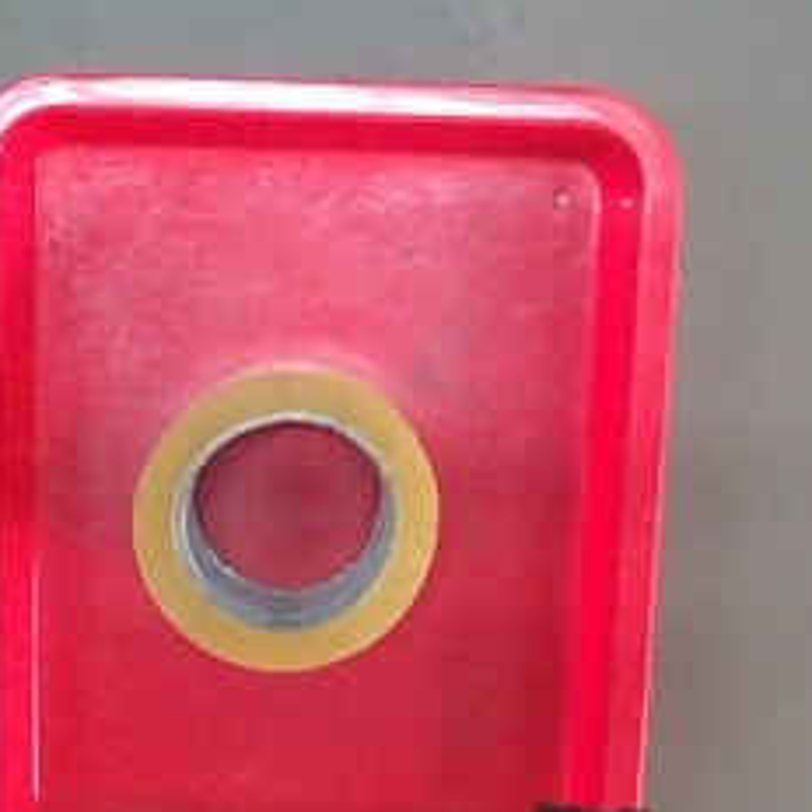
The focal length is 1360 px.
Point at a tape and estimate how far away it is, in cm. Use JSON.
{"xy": [274, 628], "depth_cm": 50.5}
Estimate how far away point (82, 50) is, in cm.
52.1
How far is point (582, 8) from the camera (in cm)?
51.8
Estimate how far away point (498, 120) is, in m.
0.51
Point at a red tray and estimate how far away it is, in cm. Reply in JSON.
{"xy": [383, 288], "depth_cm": 53.3}
